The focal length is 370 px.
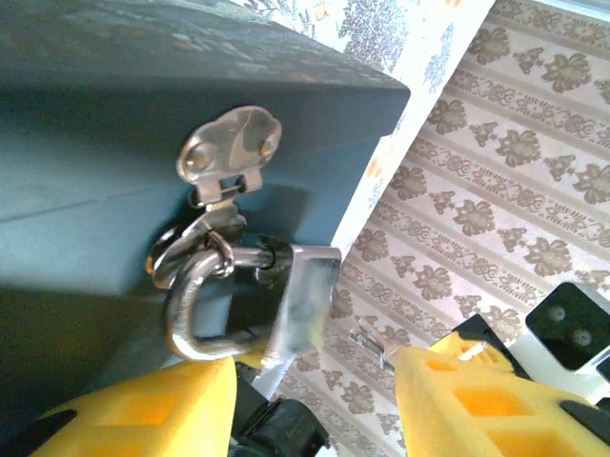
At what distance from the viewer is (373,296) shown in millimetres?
733

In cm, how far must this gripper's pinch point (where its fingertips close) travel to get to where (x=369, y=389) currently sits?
70.9

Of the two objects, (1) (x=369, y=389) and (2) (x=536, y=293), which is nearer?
(2) (x=536, y=293)

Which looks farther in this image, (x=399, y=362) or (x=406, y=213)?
(x=406, y=213)

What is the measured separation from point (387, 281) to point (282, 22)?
22.17 inches

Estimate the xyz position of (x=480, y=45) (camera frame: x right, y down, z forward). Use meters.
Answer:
(0.314, -0.335, 0.669)

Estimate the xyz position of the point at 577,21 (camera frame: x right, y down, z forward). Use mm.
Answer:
(445, -344, 610)

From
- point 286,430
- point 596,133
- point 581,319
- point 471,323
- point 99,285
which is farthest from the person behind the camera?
point 596,133

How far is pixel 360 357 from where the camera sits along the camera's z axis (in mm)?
740

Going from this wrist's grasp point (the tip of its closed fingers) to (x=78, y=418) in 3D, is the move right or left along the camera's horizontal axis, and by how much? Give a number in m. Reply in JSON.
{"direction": "left", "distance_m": 0.040}

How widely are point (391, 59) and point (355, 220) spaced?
279 mm

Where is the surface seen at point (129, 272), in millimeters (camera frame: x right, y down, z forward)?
(-32, 8, 65)

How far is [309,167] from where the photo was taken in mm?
98

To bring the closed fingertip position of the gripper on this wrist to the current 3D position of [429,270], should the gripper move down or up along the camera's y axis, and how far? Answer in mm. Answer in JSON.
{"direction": "down", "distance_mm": 44}

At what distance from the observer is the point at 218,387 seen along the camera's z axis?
8.0 cm

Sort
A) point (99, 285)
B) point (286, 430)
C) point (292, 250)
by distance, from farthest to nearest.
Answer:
1. point (286, 430)
2. point (292, 250)
3. point (99, 285)

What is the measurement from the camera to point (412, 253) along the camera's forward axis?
27.77 inches

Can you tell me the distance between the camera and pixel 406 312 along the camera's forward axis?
706mm

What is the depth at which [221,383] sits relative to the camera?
0.081 metres

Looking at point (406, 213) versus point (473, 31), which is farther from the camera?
point (406, 213)

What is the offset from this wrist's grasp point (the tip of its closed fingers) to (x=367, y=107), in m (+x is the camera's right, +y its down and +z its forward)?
(0.014, -0.066, 0.004)

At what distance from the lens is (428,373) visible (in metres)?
0.074

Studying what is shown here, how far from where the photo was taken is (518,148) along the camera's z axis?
0.640 m

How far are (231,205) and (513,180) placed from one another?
2.239 feet

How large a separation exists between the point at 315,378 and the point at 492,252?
1.415ft

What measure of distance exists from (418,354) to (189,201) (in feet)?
0.194

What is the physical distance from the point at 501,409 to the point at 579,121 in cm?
70.6
